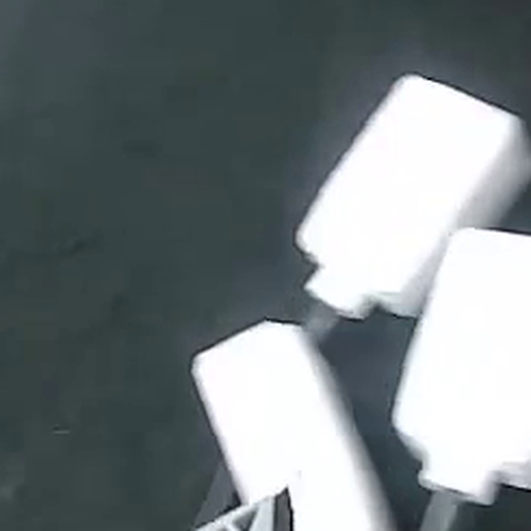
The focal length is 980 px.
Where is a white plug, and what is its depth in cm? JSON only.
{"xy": [436, 161], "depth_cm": 22.5}
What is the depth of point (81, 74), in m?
0.308
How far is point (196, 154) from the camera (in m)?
0.278
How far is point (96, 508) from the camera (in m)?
0.237
